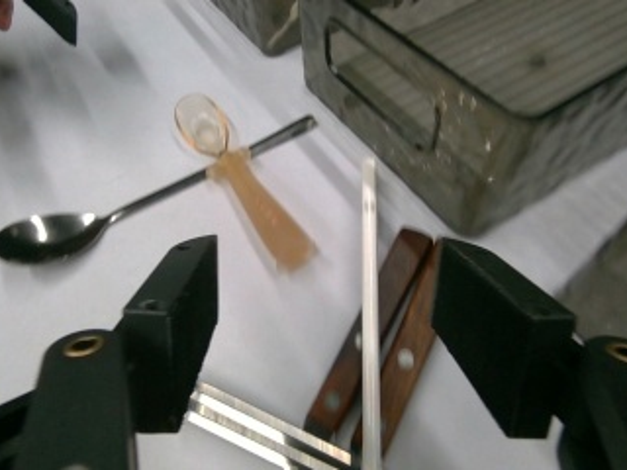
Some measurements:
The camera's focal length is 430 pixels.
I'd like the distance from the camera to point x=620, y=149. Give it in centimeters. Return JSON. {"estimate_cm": 23.1}
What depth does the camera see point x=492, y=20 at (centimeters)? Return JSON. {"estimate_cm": 30.3}
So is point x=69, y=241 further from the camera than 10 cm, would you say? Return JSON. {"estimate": true}
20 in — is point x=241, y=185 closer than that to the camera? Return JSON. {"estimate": true}
